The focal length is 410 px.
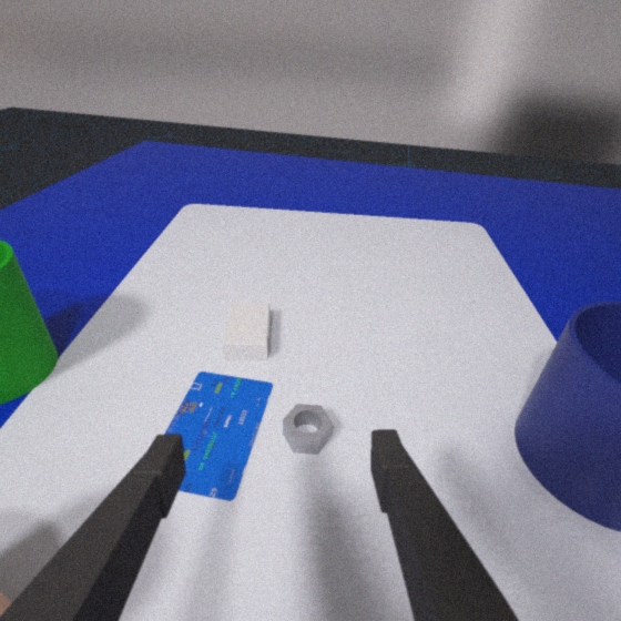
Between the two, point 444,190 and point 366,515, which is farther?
point 444,190

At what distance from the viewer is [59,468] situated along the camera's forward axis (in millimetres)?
225

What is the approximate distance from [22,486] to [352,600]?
0.177m

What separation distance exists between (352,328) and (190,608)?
213 mm

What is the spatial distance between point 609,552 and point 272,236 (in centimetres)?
38.1

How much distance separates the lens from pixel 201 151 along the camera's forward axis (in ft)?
2.361

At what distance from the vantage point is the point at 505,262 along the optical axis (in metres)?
0.438

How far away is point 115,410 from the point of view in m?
0.258

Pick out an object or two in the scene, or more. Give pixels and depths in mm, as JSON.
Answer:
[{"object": "card", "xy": [219, 431], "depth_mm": 248}, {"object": "nut", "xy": [312, 418], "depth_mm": 252}]

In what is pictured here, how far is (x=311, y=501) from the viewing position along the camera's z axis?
0.709ft

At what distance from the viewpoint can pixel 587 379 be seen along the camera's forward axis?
192 mm

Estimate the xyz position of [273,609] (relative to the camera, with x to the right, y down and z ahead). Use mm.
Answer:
(-16, 129, 177)

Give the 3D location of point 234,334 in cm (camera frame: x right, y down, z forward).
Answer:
(-5.5, 1.7, 29.8)

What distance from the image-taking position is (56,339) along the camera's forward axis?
0.310 m

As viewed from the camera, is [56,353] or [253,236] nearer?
[56,353]

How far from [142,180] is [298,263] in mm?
322

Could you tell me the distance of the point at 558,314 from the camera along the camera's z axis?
36.6 cm

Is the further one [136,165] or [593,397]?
[136,165]
